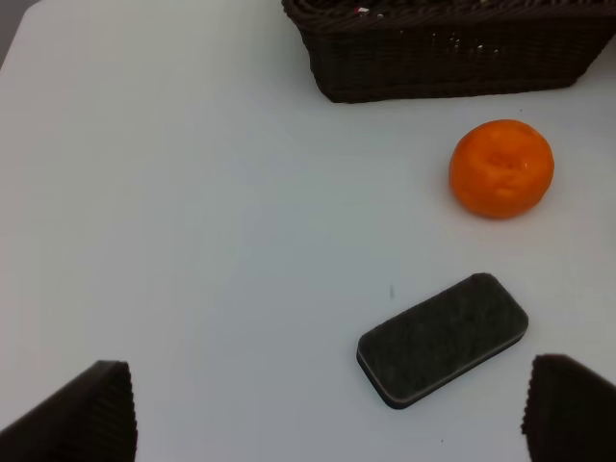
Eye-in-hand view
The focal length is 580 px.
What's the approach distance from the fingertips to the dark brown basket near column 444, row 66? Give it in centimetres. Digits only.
40.1

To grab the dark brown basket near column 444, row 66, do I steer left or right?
right

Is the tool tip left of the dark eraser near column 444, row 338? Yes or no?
yes

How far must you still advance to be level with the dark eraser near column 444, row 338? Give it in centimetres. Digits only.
21.9

